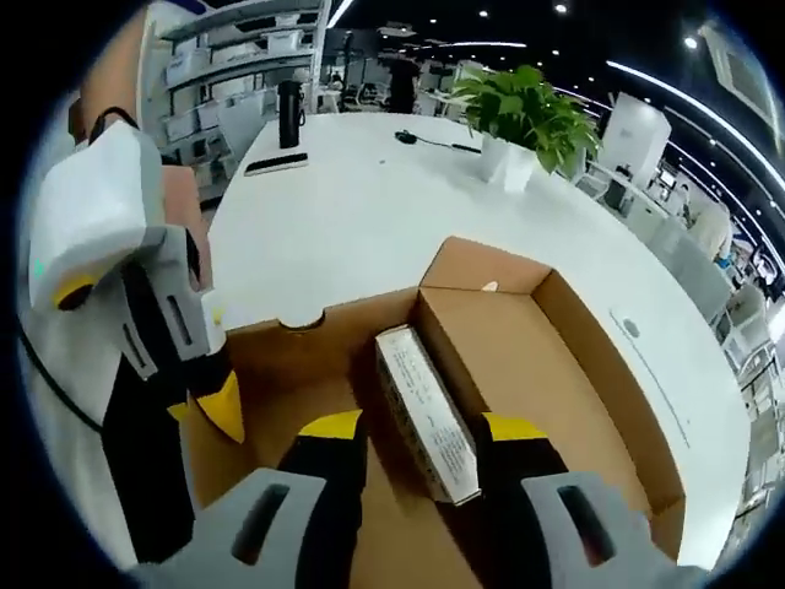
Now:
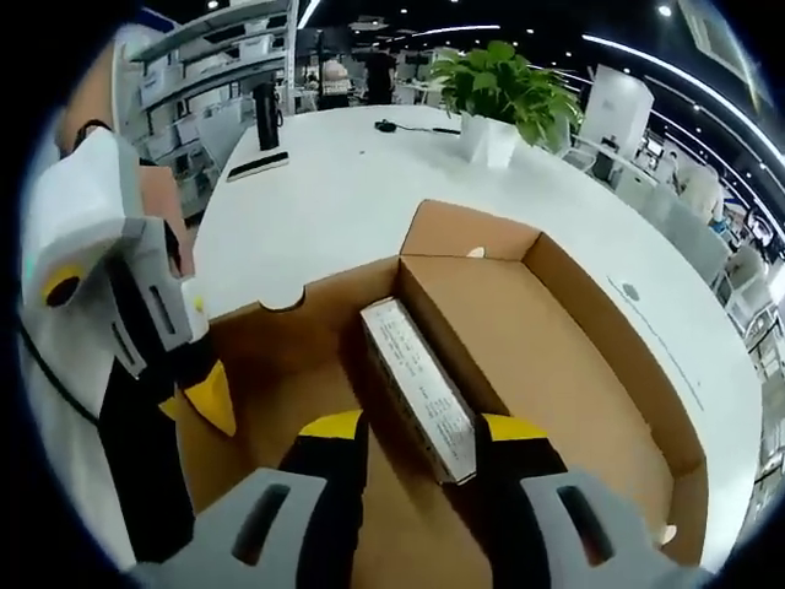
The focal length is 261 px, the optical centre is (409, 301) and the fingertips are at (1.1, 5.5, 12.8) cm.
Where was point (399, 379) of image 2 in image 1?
[408, 405]
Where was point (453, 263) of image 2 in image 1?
[468, 296]
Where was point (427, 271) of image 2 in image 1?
[443, 304]
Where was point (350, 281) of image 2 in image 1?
[369, 307]
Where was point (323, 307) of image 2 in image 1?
[340, 329]
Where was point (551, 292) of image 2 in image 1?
[555, 327]
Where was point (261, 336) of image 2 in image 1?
[277, 351]
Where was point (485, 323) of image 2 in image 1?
[494, 360]
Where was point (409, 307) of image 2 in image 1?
[422, 336]
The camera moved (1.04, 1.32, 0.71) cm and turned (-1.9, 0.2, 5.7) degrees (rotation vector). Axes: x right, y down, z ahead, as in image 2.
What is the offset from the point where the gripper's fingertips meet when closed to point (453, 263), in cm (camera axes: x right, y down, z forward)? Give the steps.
Same point in image 1: (468, 296)
Lens distortion: small
Corrected for the turn = (468, 296) rotated by (1.9, -0.2, -5.7) degrees = (466, 282)
Disparity in y = 282 − 263 = 19 px
Pixels from centre = 282 − 301 = -19 px
Depth = (focal length × move down − pixels from centre × move ahead) / disparity = (261 × 1.32 − (-19) × 0.71) / 19 = (344.52 − (-13.49)) / 19 = 358.01 / 19 = 18.8 cm
Right of the camera = (x − centre x) × depth / focal length = (453 − 409) × 18.8 / 261 = 3.2 cm
Down from the camera = (y − centre y) × depth / focal length = (263 − 301) × 18.8 / 261 = -2.7 cm
From the fingertips = (right, down, depth) − fingertips = (3.2, -2.7, 18.8) − (1.1, 5.5, 12.8) = (2.1, -8.2, 6.0) cm
Is that point where the fingertips would close? no
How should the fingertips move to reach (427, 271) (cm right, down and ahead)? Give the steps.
Same point in image 1: (443, 304)
Lens distortion: small
Corrected for the turn = (443, 304) rotated by (1.9, -0.2, -5.7) degrees = (442, 292)
Disparity in y = 292 − 271 = 21 px
Pixels from centre = 292 − 301 = -9 px
Depth = (focal length × move down − pixels from centre × move ahead) / disparity = (261 × 1.32 − (-9) × 0.71) / 21 = (344.52 − (-6.39)) / 21 = 350.91 / 21 = 16.7 cm
Right of the camera = (x − centre x) × depth / focal length = (427 − 409) × 16.7 / 261 = 1.2 cm
Down from the camera = (y − centre y) × depth / focal length = (271 − 301) × 16.7 / 261 = -1.9 cm
From the fingertips = (right, down, depth) − fingertips = (1.2, -1.9, 16.7) − (1.1, 5.5, 12.8) = (0.1, -7.4, 3.9) cm
Is that point where the fingertips would close? no
